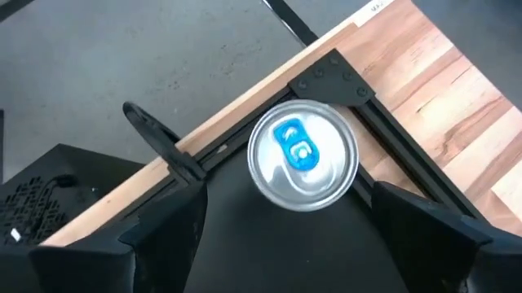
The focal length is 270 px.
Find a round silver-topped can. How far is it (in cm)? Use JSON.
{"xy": [303, 153], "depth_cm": 12.4}
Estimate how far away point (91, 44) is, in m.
1.151
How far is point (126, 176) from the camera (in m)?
0.691
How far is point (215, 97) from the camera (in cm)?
111.3
